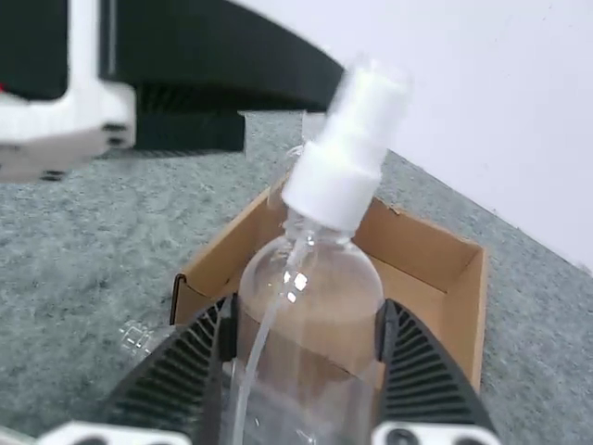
What's the camera-distance offset of the spot at (505, 65) beyond the tabletop @ (74, 241)? Roughly is fine.

0.12 m

Distance from camera: which is greater, the box @ (445, 250) or the held bottle @ (310, 278)?

the box

What's the distance from my viewpoint to the spot at (513, 88)? Roughly is fine.

0.42 m

How far is the spot at (195, 357) to the tabletop @ (74, 241)? Roughly is fine.

0.23 m

